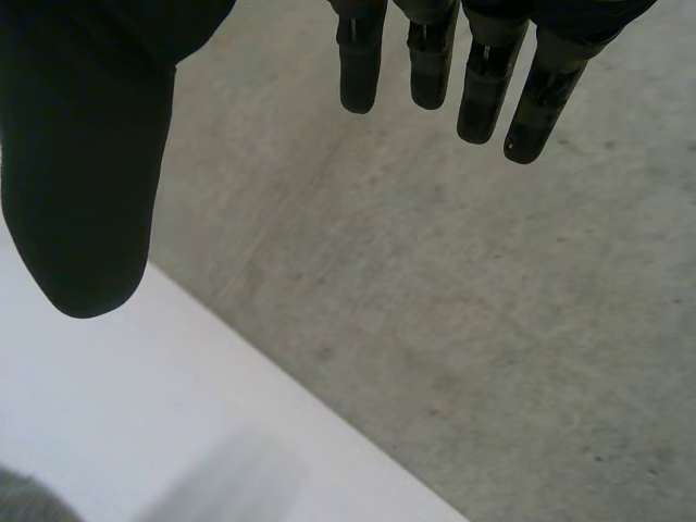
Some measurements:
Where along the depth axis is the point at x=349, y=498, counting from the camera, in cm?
Maybe 59.5 cm.
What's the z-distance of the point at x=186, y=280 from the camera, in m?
About 0.780 m from the camera.
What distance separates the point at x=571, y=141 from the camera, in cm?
The point at x=571, y=141 sits about 63.7 cm away.
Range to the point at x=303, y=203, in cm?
Maybe 72.7 cm.
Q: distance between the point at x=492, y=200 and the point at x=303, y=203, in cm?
They're about 30.4 cm apart.
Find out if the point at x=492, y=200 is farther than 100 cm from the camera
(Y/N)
N
